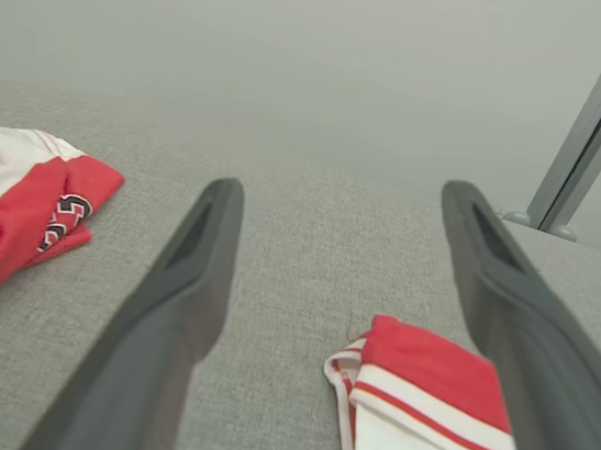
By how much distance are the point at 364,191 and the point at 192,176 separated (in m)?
0.131

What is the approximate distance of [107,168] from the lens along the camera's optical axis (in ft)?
1.134

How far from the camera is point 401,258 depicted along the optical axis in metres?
0.343

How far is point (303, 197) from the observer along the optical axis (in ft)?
1.263

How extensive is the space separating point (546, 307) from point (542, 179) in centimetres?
71.3

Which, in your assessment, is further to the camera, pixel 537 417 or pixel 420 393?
pixel 420 393

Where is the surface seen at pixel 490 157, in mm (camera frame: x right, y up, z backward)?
(261, 92, -714)

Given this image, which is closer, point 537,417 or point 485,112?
point 537,417

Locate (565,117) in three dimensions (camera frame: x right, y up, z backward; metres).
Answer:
(0.348, 0.139, -0.665)

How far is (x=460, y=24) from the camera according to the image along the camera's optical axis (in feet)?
2.068

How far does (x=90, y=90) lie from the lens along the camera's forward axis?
78.3cm

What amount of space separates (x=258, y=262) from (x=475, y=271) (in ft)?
0.756

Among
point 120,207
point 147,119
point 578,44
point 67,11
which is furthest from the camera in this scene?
point 67,11

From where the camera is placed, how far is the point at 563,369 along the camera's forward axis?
0.067 m

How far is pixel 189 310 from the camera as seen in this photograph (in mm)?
80

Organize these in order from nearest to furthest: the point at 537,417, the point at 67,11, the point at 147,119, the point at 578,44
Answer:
the point at 537,417 → the point at 147,119 → the point at 578,44 → the point at 67,11

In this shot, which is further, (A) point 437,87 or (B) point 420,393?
(A) point 437,87

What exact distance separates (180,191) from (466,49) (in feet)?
1.487

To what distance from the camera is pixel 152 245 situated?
30.2 centimetres

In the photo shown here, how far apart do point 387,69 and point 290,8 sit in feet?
0.482

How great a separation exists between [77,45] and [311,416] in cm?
68.7

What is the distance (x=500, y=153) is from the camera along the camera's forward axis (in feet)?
2.326

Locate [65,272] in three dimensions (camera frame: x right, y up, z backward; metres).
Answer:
(-0.111, -0.022, -0.273)
